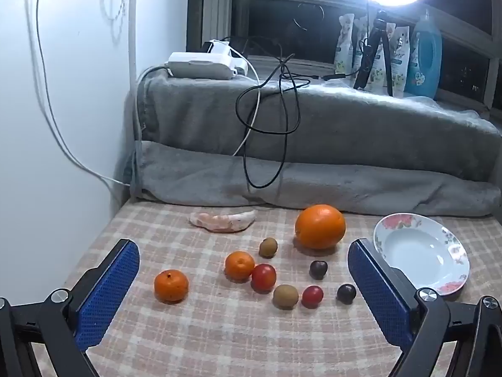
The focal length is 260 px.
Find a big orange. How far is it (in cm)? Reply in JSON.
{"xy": [319, 224], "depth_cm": 33.3}
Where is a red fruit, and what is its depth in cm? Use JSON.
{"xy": [263, 275], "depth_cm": 28.9}
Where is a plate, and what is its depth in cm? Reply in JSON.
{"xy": [416, 245], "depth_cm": 34.4}
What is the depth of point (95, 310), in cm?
6.6
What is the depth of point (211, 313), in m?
0.26
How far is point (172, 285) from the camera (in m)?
0.26
